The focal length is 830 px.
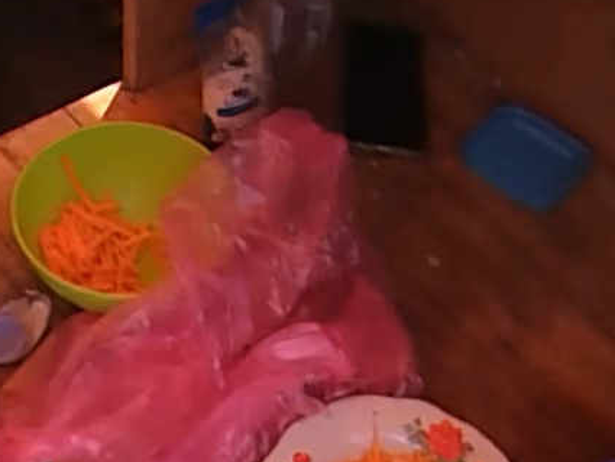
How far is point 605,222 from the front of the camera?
70.5cm

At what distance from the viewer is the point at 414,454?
1.798 ft

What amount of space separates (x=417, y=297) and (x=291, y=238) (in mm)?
149

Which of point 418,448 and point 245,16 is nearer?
point 418,448

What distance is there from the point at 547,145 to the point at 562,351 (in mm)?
216

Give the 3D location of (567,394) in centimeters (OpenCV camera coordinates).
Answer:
(18.6, 11.7, 60.5)

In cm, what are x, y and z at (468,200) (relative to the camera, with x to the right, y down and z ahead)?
(13.2, -2.5, 69.8)

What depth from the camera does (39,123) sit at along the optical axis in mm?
692

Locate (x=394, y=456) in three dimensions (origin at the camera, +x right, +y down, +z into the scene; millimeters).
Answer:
(57, 149, 548)

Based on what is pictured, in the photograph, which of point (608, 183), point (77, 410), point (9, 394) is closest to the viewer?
point (77, 410)

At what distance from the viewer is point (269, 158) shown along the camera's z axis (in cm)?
54.2

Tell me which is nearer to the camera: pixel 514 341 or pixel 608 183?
pixel 514 341

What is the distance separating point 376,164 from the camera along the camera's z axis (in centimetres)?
71.8

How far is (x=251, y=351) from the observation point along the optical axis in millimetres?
528

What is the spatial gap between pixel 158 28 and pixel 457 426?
16.20 inches

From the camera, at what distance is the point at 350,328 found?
0.567m

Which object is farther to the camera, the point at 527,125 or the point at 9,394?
the point at 527,125

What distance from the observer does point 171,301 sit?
1.678 feet

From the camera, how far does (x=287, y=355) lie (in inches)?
20.66

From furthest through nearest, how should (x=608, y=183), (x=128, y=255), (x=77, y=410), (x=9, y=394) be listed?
(x=608, y=183)
(x=128, y=255)
(x=9, y=394)
(x=77, y=410)

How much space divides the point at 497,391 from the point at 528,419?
0.093ft

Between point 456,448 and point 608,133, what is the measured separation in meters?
0.344

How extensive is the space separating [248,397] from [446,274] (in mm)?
241
